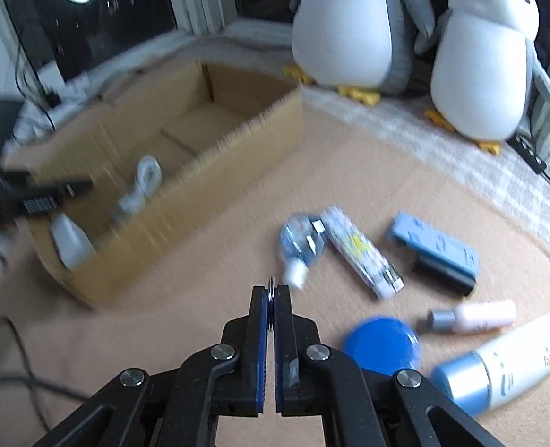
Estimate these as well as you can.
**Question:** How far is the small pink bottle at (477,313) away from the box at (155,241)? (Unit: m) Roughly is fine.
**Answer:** 0.24 m

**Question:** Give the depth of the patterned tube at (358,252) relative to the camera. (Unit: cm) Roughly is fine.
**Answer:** 20 cm

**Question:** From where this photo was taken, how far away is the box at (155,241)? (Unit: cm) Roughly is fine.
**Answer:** 20 cm

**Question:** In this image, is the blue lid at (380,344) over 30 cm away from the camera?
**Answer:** nope

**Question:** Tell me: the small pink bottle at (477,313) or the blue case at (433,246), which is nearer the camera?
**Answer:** the small pink bottle

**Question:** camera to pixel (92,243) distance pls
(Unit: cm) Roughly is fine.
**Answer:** 24 cm

